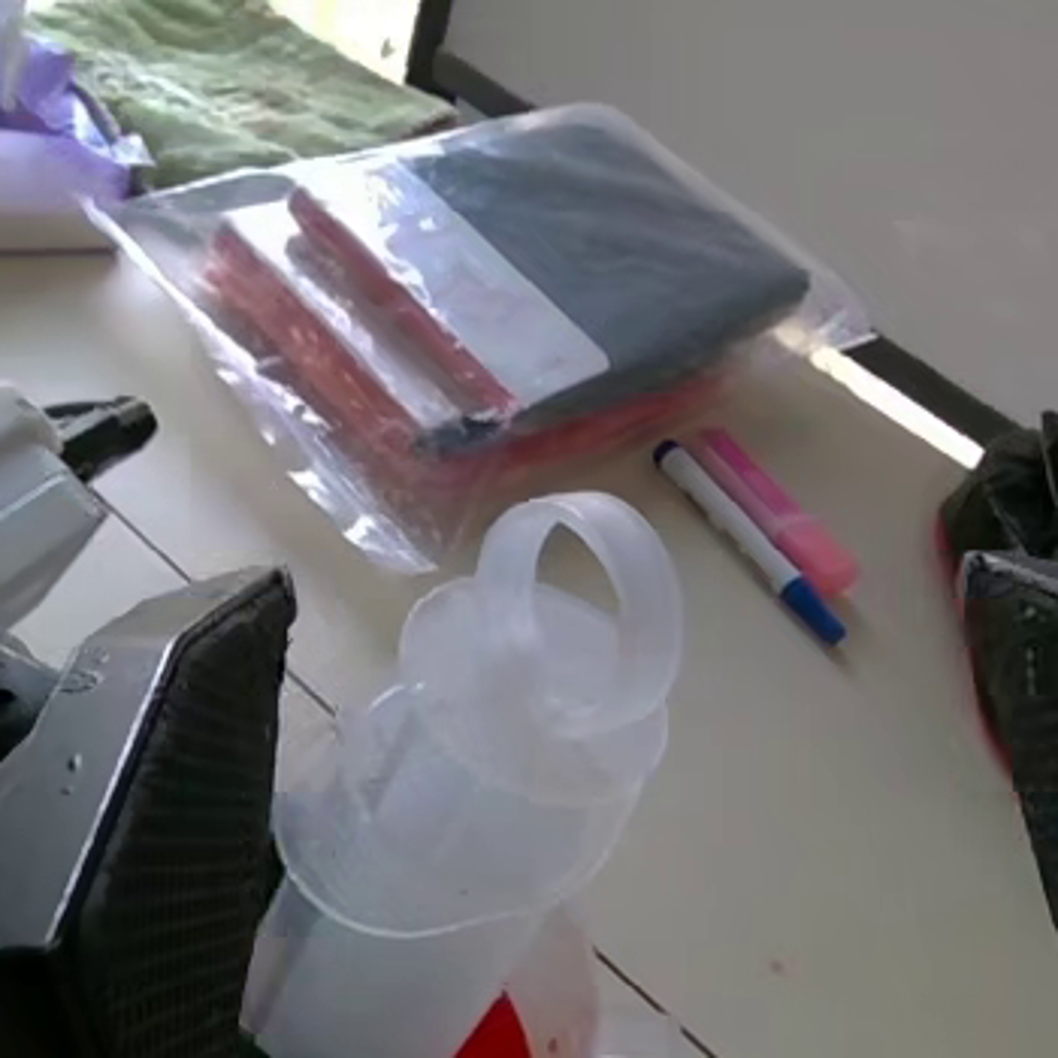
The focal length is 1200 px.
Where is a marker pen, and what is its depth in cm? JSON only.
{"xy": [802, 597], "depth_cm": 50.2}
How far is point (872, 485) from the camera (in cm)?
58.7
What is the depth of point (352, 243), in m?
0.506
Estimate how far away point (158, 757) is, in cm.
7.0
